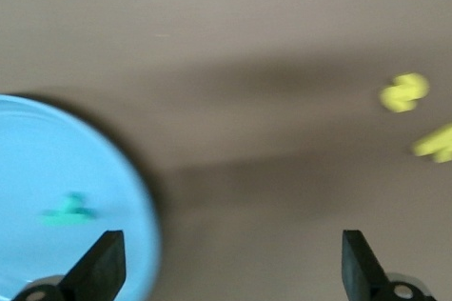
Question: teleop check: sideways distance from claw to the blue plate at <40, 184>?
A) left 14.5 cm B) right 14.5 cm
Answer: A

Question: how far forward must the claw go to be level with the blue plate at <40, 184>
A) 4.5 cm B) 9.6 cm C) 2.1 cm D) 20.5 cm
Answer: B

